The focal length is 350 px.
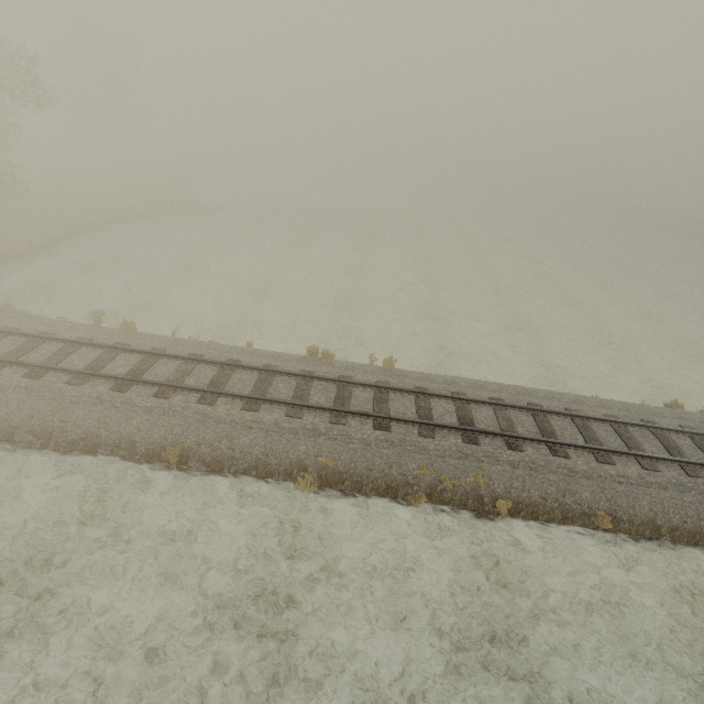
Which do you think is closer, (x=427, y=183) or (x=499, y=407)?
(x=499, y=407)

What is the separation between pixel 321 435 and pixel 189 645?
551 centimetres

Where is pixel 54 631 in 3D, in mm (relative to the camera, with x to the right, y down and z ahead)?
(-6033, 5676, 7137)

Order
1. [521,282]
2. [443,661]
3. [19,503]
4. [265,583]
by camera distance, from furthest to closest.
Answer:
[521,282] > [19,503] > [265,583] > [443,661]

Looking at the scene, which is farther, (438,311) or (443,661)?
(438,311)

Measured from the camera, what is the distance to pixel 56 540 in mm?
8547

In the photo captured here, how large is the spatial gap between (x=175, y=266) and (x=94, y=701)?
20.7 m

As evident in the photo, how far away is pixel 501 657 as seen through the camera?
7648 mm

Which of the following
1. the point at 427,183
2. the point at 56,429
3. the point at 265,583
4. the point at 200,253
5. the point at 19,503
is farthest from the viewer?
the point at 427,183

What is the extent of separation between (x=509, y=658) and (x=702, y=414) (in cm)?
1314

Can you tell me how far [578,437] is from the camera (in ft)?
39.0

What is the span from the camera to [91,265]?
20.6 m

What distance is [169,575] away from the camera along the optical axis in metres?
8.20

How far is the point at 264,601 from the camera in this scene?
8000 mm

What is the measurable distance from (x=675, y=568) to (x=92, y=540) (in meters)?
15.5

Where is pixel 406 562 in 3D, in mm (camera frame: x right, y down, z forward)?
(1404, 5433, 9078)

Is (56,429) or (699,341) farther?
(699,341)

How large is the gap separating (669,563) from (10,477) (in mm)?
18397

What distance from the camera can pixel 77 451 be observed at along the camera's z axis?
10023mm

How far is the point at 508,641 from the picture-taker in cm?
790

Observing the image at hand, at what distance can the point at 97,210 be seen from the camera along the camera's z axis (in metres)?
27.9
